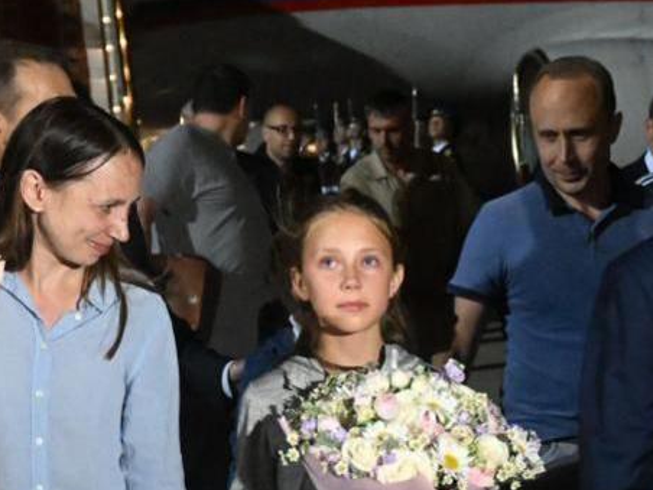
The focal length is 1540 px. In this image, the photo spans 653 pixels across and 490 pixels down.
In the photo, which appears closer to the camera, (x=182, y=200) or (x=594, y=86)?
(x=594, y=86)

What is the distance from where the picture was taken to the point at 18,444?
9.33 feet

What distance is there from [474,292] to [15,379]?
62.9 inches

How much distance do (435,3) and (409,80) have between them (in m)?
0.96

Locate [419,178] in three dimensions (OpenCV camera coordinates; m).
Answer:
(0.44, -0.32, 7.29)

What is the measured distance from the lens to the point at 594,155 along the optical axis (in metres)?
3.96

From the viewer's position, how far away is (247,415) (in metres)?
3.15

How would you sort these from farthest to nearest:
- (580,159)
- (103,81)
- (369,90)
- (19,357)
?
(369,90) → (103,81) → (580,159) → (19,357)

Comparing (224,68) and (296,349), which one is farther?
(224,68)

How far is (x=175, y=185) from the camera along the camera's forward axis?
5631mm

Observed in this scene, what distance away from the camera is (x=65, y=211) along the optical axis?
2.90 metres

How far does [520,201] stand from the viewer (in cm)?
409

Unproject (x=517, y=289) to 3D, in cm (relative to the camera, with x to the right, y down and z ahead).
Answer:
(51, 12, 404)

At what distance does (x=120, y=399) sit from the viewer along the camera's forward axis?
293 cm

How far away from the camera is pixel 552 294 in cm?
399

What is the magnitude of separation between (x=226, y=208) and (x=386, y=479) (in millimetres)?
3117

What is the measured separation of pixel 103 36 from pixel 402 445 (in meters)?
11.3

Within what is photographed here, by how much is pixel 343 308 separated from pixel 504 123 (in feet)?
48.9

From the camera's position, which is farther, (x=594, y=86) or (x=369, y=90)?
(x=369, y=90)

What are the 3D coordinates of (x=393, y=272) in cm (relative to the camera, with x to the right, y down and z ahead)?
(14, 6, 332)

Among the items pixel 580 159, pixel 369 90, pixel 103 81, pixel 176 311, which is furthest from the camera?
pixel 369 90

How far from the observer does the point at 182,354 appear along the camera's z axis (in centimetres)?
445

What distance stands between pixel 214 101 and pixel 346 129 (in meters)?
11.0
